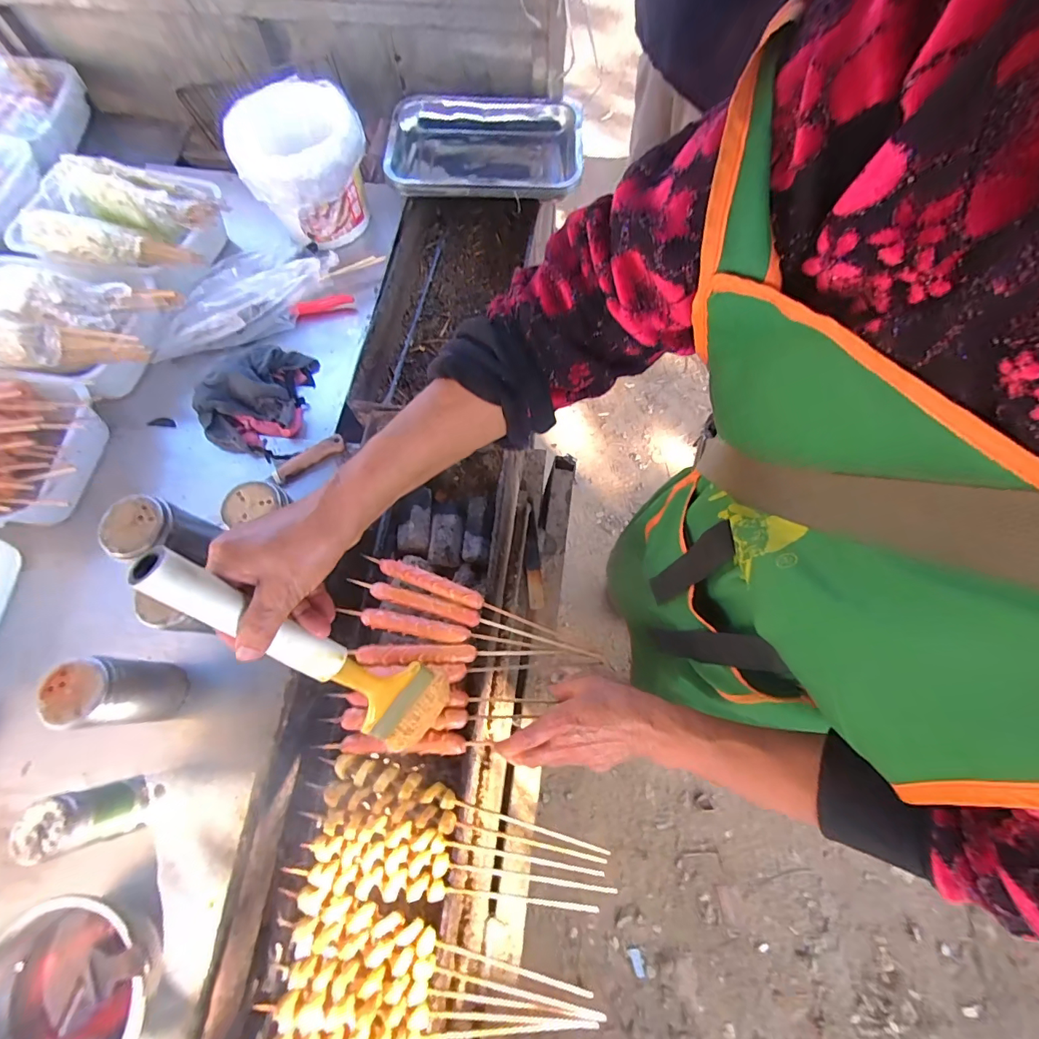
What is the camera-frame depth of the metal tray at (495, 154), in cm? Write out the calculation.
Opposite edges: (384, 149), (583, 153)
Actual span across the line of sight ≈ 32.2 cm
Span in the image = √((583 − 384)² + (153 − 149)²) = 199 px
Focal length ≈ 460 px
Distance = focal length × actual span / span in the image = 460 × 32.2 / 199 = 74.4 cm
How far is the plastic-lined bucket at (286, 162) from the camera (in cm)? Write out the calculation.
Opposite edges: (299, 76), (300, 243)
Actual span across the line of sight ≈ 25.0 cm
Span in the image = √((300 − 299)² + (243 − 76)²) = 167 px
Distance = focal length × actual span / span in the image = 460 × 25.0 / 167 = 68.9 cm
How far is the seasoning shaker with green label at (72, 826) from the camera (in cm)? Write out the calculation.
Opposite edges: (8, 843), (154, 794)
Actual span across the line of sight ≈ 14.6 cm
Span in the image = √((154 − 8)² + (843 − 794)²) = 154 px
Distance = focal length × actual span / span in the image = 460 × 14.6 / 154 = 43.6 cm
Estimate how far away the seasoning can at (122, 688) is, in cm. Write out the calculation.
Opposite edges: (36, 697), (190, 685)
Actual span across the line of sight ≈ 15.4 cm
Span in the image = √((190 − 36)² + (697 − 685)²) = 154 px
Distance = focal length × actual span / span in the image = 460 × 15.4 / 154 = 46.0 cm
